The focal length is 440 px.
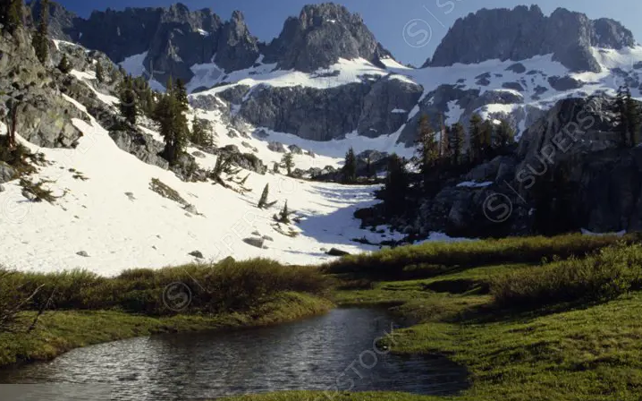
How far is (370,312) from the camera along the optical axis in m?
32.8

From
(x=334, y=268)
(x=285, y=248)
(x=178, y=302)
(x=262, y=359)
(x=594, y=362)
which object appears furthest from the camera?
(x=285, y=248)

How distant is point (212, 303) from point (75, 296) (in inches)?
341

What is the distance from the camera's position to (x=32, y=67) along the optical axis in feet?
239

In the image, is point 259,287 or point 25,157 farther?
point 25,157

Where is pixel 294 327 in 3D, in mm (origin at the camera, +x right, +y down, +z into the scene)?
(-1659, 7984, 27106)

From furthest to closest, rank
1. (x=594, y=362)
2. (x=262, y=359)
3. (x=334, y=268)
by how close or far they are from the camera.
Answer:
(x=334, y=268) → (x=262, y=359) → (x=594, y=362)

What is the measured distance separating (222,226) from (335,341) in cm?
5108

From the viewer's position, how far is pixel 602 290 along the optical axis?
71.4 feet

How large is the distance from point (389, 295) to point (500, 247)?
57.8 feet

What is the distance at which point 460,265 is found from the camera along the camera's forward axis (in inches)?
1966

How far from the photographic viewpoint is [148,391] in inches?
571

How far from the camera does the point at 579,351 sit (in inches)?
537

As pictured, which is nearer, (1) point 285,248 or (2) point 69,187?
(2) point 69,187

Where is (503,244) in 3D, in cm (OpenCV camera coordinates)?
(2101, 519, 5021)

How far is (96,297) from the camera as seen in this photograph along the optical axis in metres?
28.5

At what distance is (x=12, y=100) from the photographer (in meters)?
61.4

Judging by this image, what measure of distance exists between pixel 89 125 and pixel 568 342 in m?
79.7

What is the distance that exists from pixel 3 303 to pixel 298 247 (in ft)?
187

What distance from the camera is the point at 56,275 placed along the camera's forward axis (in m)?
29.5

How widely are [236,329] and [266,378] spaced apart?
1061 cm

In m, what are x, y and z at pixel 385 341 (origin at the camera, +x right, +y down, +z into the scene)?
(3.23, 7.05, 21.45)

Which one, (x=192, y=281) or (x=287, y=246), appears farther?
(x=287, y=246)
